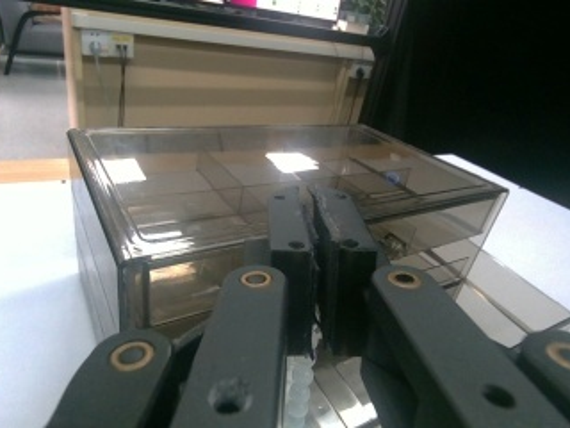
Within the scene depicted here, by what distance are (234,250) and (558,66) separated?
4.017 feet

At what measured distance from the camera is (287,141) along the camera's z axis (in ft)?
0.92

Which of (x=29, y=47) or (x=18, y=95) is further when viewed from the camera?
(x=29, y=47)

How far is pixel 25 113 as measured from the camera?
224.9 cm

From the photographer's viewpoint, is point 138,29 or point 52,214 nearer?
point 52,214

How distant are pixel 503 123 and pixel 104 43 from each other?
4.194 feet

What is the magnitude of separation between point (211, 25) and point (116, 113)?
45.9cm

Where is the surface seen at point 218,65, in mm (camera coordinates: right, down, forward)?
(-254, -562, 1449)

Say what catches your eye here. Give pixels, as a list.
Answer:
- box (157, 179)

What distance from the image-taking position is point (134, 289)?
12.7 cm

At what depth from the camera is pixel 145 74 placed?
1350 millimetres

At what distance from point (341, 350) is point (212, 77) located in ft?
4.97

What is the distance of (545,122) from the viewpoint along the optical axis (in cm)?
107.2

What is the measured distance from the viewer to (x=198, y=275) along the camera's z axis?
5.54 inches

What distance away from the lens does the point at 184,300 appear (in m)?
0.14

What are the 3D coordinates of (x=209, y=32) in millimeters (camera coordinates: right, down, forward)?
(-266, -631, 1335)

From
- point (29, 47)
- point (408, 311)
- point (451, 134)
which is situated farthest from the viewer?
point (29, 47)

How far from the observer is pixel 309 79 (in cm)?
165.4
